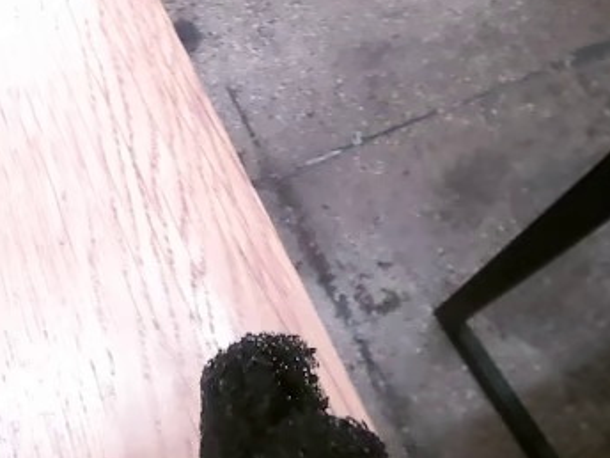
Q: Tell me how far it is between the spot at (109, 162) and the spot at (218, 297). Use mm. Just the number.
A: 39
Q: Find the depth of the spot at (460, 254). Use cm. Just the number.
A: 43.5
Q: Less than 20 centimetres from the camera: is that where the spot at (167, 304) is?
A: yes
